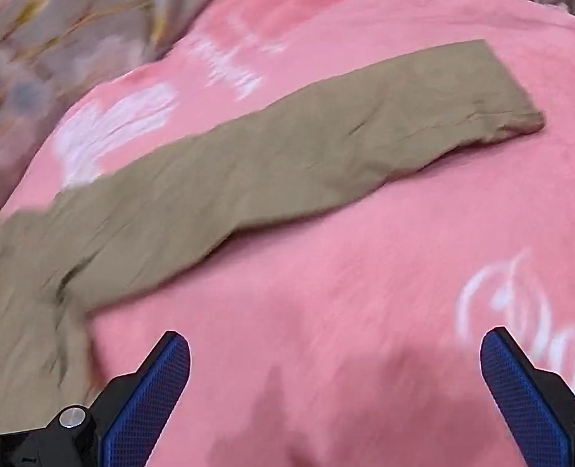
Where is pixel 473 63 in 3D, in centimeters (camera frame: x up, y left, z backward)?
(12.7, -13.4, -24.1)

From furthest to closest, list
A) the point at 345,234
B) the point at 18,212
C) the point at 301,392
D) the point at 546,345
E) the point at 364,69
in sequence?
the point at 18,212 → the point at 364,69 → the point at 345,234 → the point at 301,392 → the point at 546,345

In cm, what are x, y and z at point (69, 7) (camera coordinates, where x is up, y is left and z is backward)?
(33.0, 33.9, -43.8)

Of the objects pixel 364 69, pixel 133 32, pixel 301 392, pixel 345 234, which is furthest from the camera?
pixel 133 32

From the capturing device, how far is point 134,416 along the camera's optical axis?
79 millimetres

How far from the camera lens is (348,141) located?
0.244m

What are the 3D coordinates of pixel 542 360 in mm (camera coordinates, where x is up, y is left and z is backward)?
(-54, -105, -130)

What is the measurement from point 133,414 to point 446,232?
0.168 m

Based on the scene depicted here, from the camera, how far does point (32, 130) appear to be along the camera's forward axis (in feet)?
1.747

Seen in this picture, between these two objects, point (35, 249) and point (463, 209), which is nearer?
point (463, 209)

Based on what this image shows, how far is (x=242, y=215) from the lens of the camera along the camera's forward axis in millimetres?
244

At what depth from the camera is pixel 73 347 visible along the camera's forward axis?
244 mm

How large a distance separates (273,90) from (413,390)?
0.978ft

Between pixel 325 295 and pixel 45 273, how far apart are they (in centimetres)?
26.4

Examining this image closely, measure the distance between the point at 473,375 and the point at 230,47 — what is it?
1.678ft

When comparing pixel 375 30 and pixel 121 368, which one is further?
pixel 375 30

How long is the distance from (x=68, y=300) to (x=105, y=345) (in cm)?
5.3

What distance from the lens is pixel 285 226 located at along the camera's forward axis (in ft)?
0.793

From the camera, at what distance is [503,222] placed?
17.7 centimetres

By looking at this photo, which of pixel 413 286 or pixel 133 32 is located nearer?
pixel 413 286

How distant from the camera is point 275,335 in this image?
198 millimetres

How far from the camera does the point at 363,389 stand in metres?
0.161

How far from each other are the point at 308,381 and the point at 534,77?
10.31 inches
